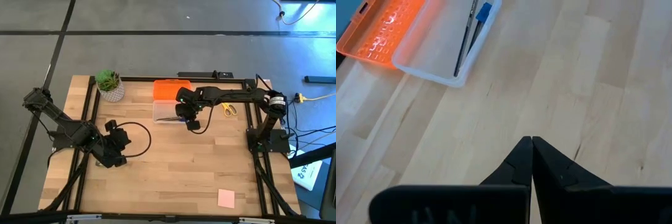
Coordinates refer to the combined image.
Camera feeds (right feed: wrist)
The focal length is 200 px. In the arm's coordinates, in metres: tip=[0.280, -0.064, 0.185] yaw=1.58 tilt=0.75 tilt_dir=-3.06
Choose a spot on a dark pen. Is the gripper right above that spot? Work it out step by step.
Dark pen: at (465, 38)
Going straight down, the gripper lands at: (528, 180)
Gap right in the image ≈ -0.112 m
Gap up in the image ≈ 0.258 m
Image right, in the arm's axes = (cos(yaw), sin(yaw)) = (cos(1.58), sin(1.58)) = (-0.009, 1.000)
Image up, in the arm's axes = (-sin(yaw), cos(yaw)) = (-1.000, -0.009)
Move = gap right · image right + gap up · image up = -0.112 · (-0.009, 1.000) + 0.258 · (-1.000, -0.009) = (-0.257, -0.114) m
New position = tip + move = (0.280, -0.064) + (-0.257, -0.114) = (0.023, -0.178) m
Length of the move = √((-0.257)² + (-0.114)²) = 0.281 m
Lined up (within 0.02 m)? 0.281 ≥ 0.02, so no
